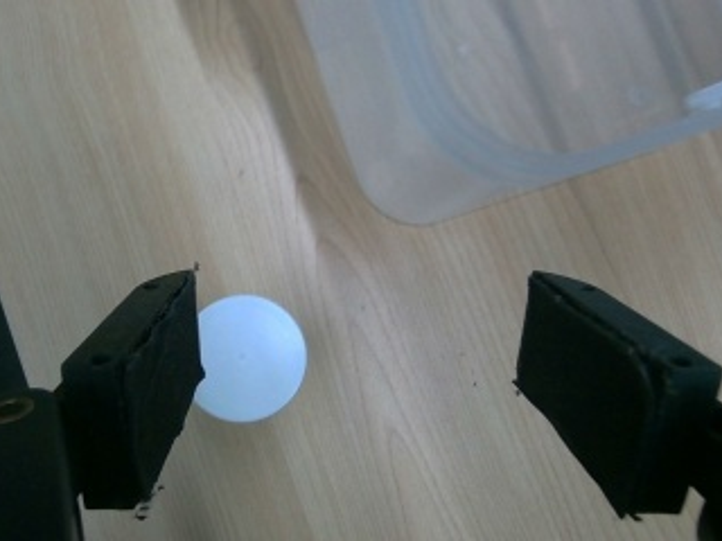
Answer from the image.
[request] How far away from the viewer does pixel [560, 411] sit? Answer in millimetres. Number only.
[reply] 90
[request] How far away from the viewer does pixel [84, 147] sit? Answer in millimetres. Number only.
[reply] 198
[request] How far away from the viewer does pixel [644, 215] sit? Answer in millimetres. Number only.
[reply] 247
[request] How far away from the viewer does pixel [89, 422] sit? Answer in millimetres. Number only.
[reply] 65
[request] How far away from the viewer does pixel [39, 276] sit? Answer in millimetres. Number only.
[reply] 190
